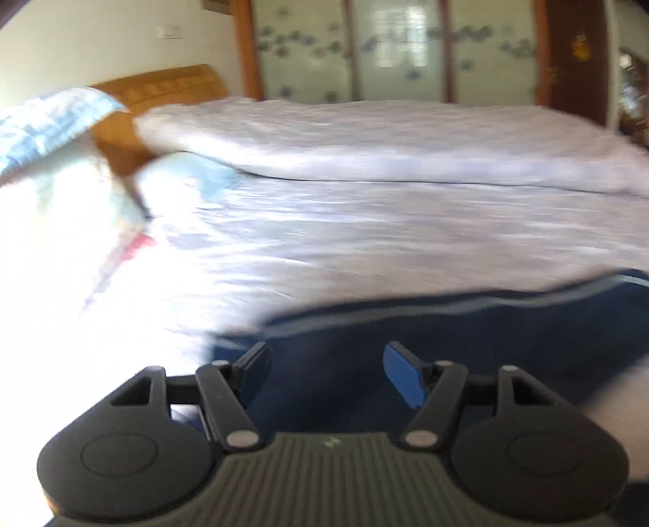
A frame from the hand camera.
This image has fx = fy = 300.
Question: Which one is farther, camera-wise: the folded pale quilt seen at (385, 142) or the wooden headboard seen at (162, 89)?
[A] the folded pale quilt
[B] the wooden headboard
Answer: [B]

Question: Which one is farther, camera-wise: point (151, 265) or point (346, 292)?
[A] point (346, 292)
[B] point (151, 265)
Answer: [B]

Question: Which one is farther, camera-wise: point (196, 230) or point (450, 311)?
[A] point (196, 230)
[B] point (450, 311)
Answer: [A]

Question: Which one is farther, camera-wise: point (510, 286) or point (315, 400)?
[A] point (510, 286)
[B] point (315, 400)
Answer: [A]

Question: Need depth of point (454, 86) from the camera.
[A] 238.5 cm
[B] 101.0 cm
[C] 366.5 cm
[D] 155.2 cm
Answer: [D]

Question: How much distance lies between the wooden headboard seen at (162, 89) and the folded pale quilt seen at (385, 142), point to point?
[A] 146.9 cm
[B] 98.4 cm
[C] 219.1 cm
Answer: [B]

